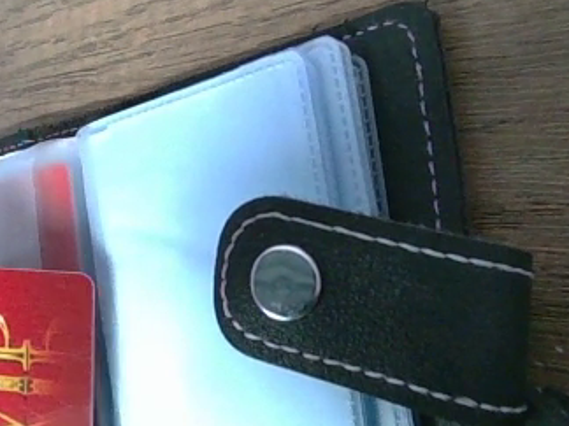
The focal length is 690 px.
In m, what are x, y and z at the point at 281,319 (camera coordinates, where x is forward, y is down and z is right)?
(0.092, 0.014, -0.001)

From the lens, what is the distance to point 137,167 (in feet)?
0.433

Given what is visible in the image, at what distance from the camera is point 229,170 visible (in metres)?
0.118

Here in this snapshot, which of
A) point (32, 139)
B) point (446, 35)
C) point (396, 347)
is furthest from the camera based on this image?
point (32, 139)

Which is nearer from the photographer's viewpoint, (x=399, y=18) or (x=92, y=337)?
(x=399, y=18)

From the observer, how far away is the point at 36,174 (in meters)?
0.152

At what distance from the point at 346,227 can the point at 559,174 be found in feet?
0.108

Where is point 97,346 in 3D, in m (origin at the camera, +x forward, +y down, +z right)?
(0.140, 0.028, -0.039)

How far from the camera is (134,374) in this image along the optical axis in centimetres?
13.5

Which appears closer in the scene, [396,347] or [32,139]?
[396,347]

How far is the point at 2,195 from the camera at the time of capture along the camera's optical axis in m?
0.159

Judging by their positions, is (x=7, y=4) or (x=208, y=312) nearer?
(x=208, y=312)

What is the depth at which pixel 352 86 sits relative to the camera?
106 mm

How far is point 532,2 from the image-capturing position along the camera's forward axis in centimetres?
9.9

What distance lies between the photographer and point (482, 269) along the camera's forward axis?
8.3cm

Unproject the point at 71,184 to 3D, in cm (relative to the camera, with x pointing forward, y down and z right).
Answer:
(14.5, -0.6, -4.6)

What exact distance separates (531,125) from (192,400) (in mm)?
75

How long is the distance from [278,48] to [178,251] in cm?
4.2

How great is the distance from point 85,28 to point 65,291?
62 millimetres

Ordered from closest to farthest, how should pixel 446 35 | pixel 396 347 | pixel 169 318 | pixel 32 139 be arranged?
pixel 396 347 → pixel 446 35 → pixel 169 318 → pixel 32 139

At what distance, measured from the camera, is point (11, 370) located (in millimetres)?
135

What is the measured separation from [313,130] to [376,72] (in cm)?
1.4

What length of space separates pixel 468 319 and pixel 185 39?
0.084 meters
